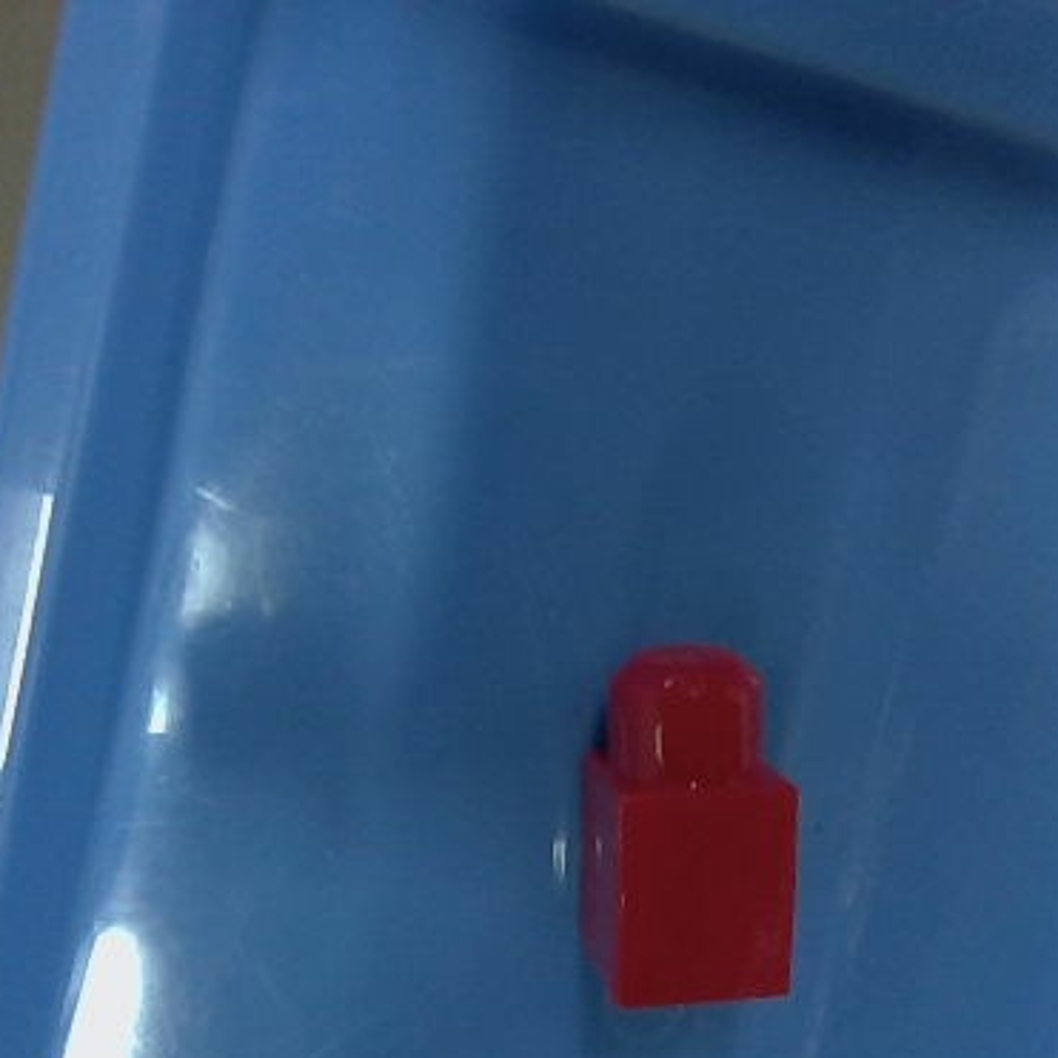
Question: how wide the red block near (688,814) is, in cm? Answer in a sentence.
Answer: From the image, the width of the red block near (688,814) is estimated at 3.3 centimetres.

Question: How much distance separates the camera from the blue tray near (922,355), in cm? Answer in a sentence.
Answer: Seen from the camera, the blue tray near (922,355) lies at a depth of 21.9 centimetres.

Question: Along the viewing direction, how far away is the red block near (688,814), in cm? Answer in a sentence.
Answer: The distance from the camera to the red block near (688,814) is 20.5 centimetres.

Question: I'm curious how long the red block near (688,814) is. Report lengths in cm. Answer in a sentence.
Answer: The longest side of the red block near (688,814) is approximately 5.7 centimetres.

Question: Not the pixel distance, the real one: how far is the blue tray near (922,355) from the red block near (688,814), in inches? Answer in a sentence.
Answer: From the blue tray near (922,355) to the red block near (688,814) it is 3.4 inches.

